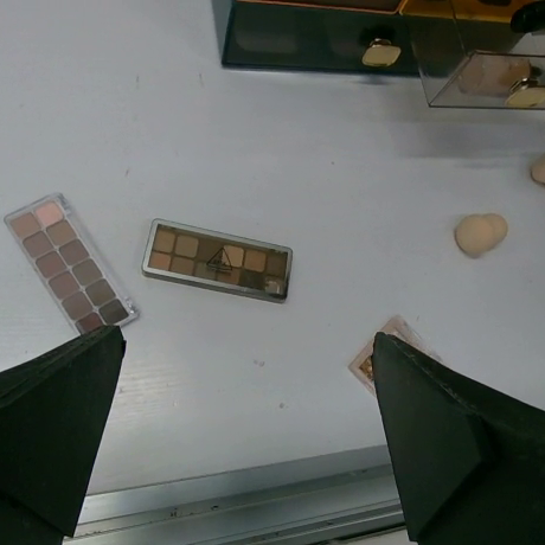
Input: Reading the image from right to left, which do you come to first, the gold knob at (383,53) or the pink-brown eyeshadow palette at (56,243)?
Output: The gold knob.
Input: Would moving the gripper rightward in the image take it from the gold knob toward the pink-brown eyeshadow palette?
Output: No.
